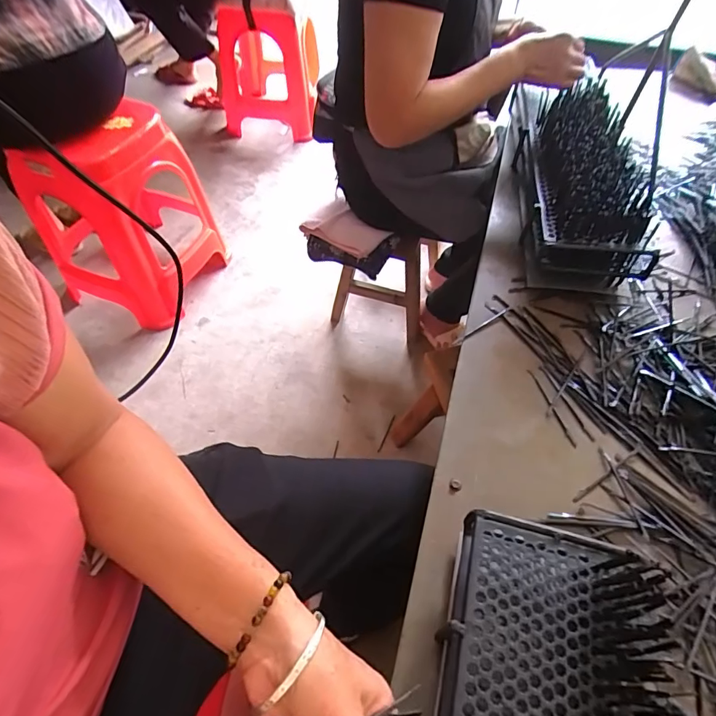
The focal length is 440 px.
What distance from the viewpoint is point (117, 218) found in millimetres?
1134

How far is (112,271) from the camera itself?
1221mm

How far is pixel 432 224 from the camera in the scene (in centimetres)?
94.8

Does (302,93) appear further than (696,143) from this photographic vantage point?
Yes

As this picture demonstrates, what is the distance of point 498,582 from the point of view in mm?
350

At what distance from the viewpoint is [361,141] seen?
0.871 metres

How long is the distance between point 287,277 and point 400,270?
0.477 meters

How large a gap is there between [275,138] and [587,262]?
1.850 m

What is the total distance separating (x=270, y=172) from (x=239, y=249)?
50.3 cm

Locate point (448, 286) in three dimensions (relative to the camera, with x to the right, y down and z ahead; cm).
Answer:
(24.9, -19.8, 123.0)

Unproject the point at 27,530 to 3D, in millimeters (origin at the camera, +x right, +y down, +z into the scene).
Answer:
(-171, 89, 231)

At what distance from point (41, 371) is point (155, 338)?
3.818 feet

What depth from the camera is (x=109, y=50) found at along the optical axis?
1.087 meters

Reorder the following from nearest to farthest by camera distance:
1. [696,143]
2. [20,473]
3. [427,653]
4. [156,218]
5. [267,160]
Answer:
[20,473]
[427,653]
[696,143]
[156,218]
[267,160]

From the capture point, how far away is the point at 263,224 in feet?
5.385

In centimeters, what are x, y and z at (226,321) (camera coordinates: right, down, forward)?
(-40.4, -11.3, 136.8)

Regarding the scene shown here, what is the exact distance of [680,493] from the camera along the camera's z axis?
1.575 feet

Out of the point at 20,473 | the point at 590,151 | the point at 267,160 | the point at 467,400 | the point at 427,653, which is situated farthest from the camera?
the point at 267,160

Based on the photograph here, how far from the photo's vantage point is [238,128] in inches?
83.41

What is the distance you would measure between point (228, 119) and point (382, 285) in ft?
4.991

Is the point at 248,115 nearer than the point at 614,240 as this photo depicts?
No

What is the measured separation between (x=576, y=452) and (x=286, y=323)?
977 mm

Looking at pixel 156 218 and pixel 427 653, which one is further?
pixel 156 218
